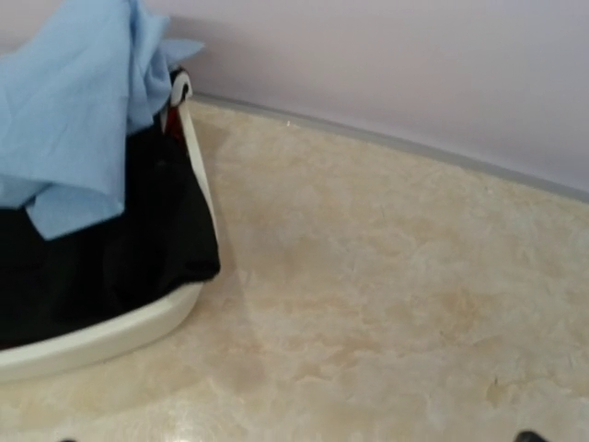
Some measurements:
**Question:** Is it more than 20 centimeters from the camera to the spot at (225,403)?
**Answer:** yep

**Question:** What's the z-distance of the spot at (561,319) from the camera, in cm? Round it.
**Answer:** 36 centimeters

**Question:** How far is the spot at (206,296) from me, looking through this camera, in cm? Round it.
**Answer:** 37 centimeters

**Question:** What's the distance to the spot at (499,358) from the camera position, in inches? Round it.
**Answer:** 13 inches

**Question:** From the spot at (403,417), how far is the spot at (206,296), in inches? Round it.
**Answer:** 7 inches

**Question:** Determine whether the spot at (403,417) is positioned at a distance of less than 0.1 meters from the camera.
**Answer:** nope

